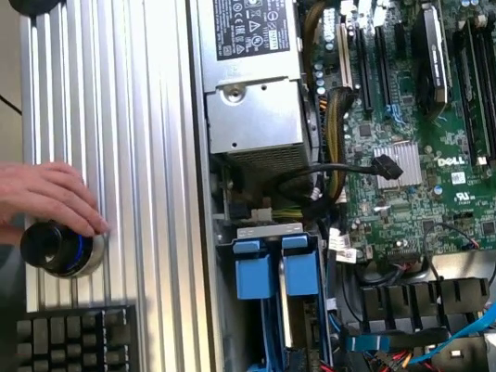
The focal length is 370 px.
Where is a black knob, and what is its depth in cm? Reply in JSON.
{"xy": [59, 250], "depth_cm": 37.5}
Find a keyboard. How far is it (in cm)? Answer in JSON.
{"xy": [75, 368], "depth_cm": 37.8}
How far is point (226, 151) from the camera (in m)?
0.24
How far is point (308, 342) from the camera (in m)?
0.24
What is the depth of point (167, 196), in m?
0.43
